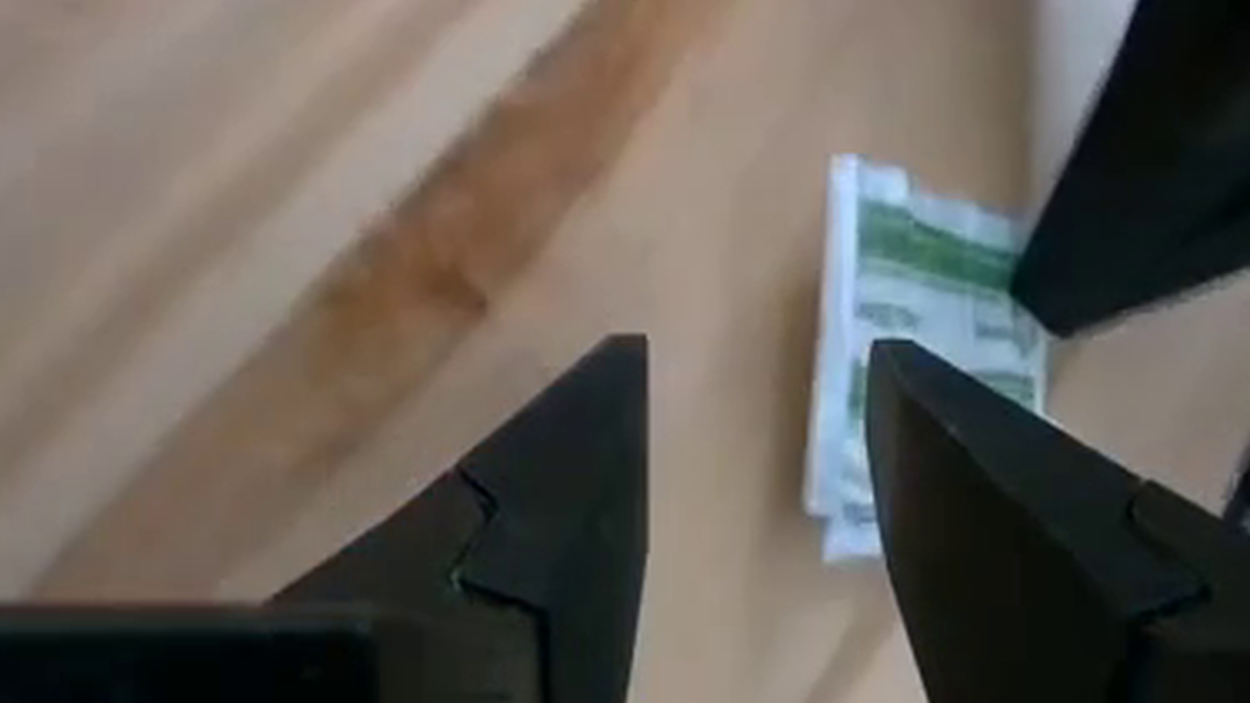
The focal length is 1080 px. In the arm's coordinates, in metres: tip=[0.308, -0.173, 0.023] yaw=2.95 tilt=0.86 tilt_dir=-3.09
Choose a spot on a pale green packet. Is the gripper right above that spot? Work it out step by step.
Pale green packet: pixel (918, 248)
Where the gripper would land: (624, 355)
Gap right in the image: about 0.053 m
Gap up in the image: about 0.005 m
Image right, in the arm's axes = (cos(yaw), sin(yaw)) = (cos(2.95), sin(2.95)) = (-0.982, 0.190)
Image up, in the arm's axes = (-sin(yaw), cos(yaw)) = (-0.190, -0.982)
Move = gap right * image right + gap up * image up = 0.053 * (-0.982, 0.190) + 0.005 * (-0.190, -0.982) = (-0.053, 0.005) m
Target = tip + move = (0.308, -0.173) + (-0.053, 0.005) = (0.255, -0.168) m
Distance to move = sqrt((-0.053)^2 + 0.005^2) = 0.053 m
Lined up (within 0.02 m)? 0.053 >= 0.02, so no
